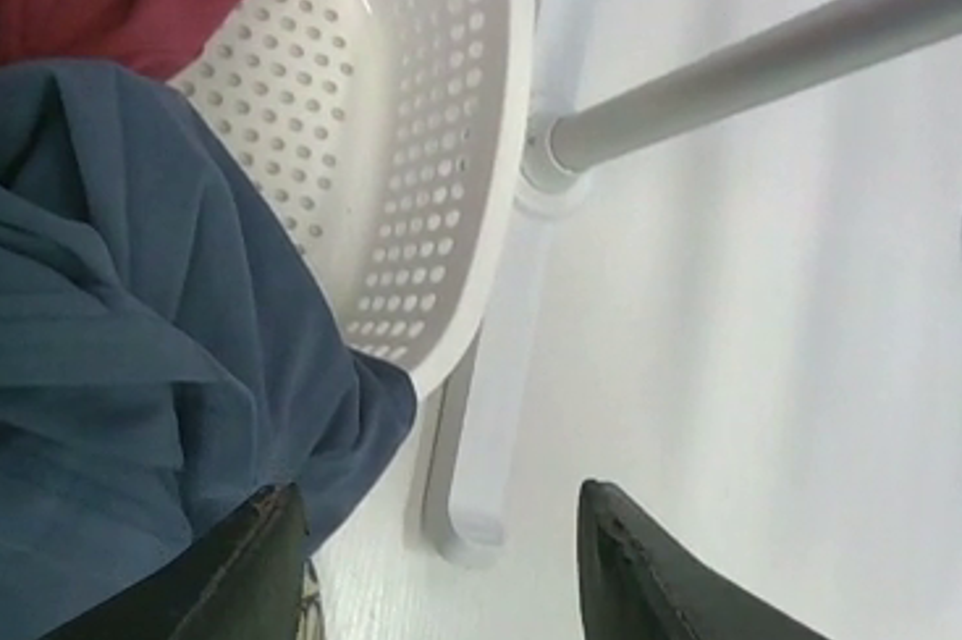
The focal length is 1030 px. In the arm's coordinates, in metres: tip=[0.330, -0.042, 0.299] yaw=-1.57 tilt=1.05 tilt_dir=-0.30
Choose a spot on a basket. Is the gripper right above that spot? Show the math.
Basket: pixel (360, 82)
Where the gripper would land: (119, 494)
Offset right in the image: about 0.096 m
Offset up in the image: about 0.180 m
Image right, in the arm's axes = (cos(yaw), sin(yaw)) = (cos(-1.57), sin(-1.57)) = (0.001, -1.000)
Image up, in the arm's axes = (-sin(yaw), cos(yaw)) = (1.000, 0.001)
Move = offset right * image right + offset up * image up = 0.096 * (0.001, -1.000) + 0.180 * (1.000, 0.001) = (0.180, -0.096) m
Target = tip + move = (0.330, -0.042) + (0.180, -0.096) = (0.510, -0.138) m
Length of the move = sqrt(0.180^2 + (-0.096)^2) = 0.204 m
Lined up (within 0.02 m)? 0.204 >= 0.02, so no
